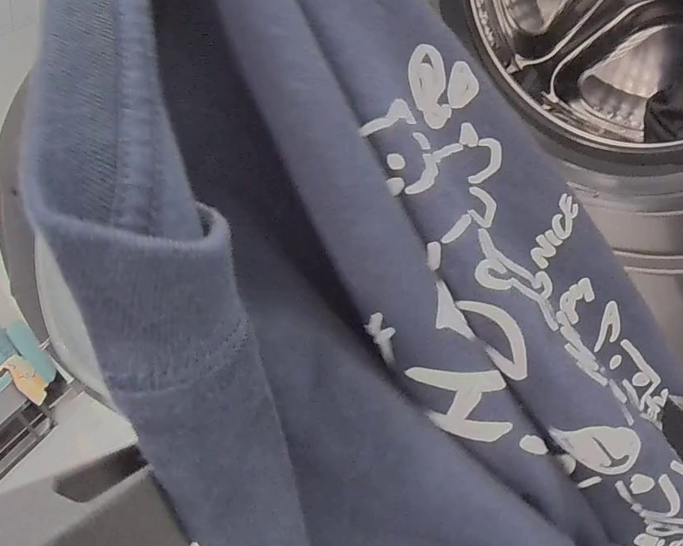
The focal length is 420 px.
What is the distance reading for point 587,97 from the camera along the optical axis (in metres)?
0.511

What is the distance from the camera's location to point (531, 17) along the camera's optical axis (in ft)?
1.636

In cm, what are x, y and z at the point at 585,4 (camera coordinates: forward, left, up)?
(41.7, -30.8, 34.9)

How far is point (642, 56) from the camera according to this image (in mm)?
408

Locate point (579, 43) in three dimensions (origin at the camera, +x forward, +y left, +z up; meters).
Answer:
(0.464, -0.320, 0.314)

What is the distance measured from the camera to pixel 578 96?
0.520 metres

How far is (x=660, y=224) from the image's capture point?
0.904 feet

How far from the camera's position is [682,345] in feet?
1.071

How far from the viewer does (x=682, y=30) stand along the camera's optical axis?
34.4 centimetres

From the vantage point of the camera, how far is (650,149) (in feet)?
0.979

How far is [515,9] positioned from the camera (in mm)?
511

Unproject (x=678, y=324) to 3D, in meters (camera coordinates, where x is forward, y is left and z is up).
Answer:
(0.316, -0.304, -0.062)

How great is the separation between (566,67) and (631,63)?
9.9cm
